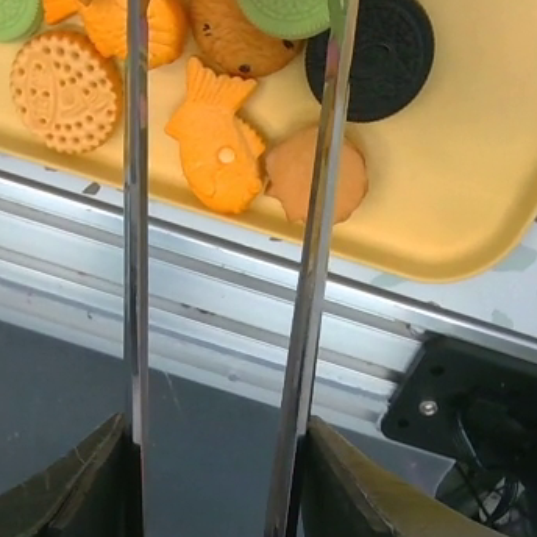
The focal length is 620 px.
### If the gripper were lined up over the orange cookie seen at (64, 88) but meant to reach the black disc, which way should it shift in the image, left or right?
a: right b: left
a

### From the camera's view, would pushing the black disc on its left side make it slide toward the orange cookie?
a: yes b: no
b

